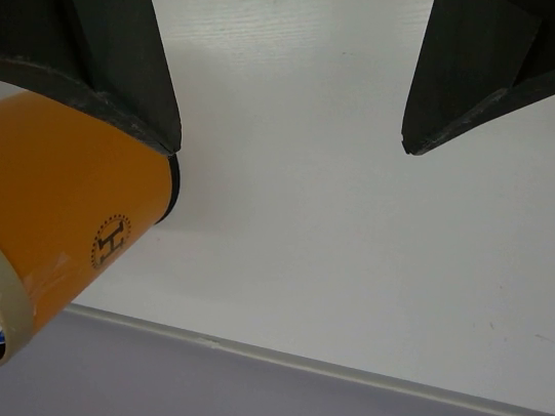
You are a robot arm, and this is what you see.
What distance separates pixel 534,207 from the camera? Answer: Close to 39.4 centimetres.
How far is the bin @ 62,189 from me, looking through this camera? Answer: 36.8 centimetres from the camera.
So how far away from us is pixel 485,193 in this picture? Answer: Estimated at 40.3 centimetres.
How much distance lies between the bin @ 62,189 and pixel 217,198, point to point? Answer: I'd say 19.4 centimetres.
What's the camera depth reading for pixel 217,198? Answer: Around 52.0 centimetres.
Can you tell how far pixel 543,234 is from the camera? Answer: I'd say 40.6 centimetres.
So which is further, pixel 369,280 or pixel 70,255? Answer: Pixel 369,280 is more distant.
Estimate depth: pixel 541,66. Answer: 7.1 centimetres or so.
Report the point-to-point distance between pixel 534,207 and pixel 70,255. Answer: My estimate is 45.2 centimetres.
